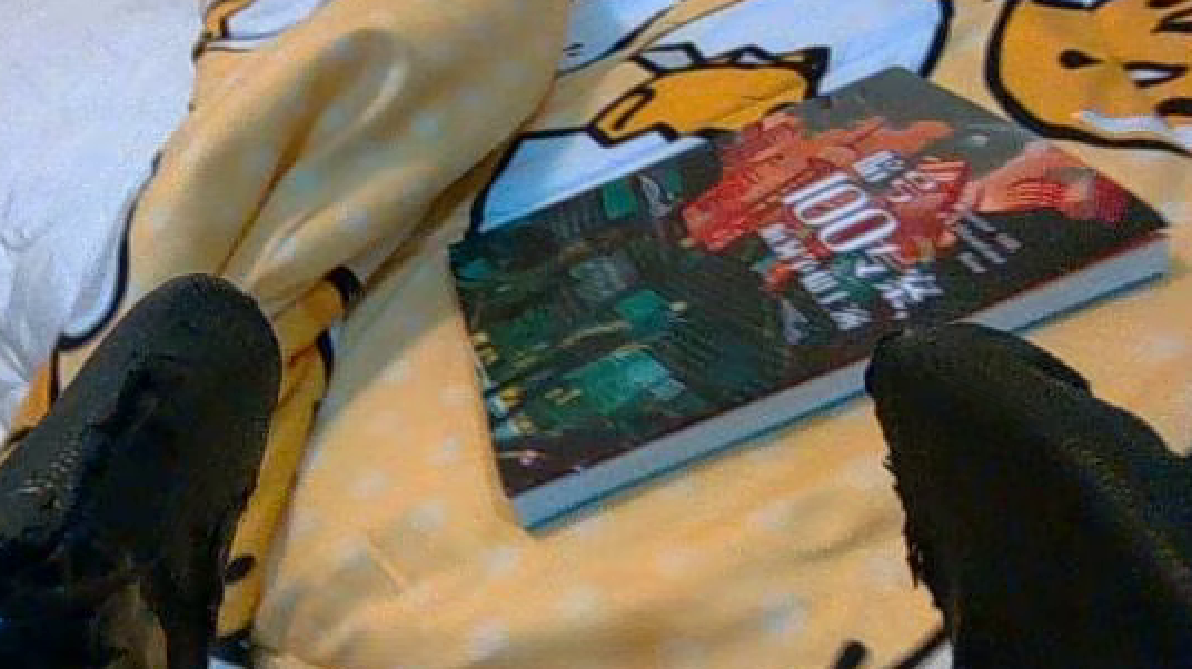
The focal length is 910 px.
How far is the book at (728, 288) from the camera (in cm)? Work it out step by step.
Real size: about 19.5 cm
Opposite edges: (483, 387), (1065, 153)
Size in the image = sqrt((1065 - 483)^2 + (387 - 153)^2) = 627 px
Depth = focal length * real size / size in the image = 910 * 19.5 / 627 = 28.3 cm
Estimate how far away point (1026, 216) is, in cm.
26.6
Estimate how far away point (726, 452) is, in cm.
25.3
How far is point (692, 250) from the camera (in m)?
0.314
